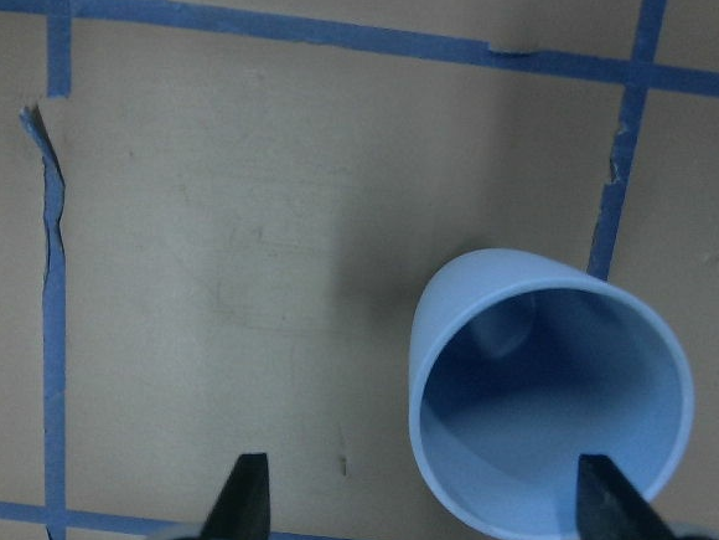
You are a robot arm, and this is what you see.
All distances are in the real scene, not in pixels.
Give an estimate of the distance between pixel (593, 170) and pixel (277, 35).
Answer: 0.145 meters
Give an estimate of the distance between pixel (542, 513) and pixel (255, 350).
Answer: 0.144 meters
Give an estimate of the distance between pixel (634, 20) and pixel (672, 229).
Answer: 0.090 meters
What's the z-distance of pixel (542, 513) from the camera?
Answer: 0.175 meters
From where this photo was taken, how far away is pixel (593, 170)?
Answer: 0.246 meters
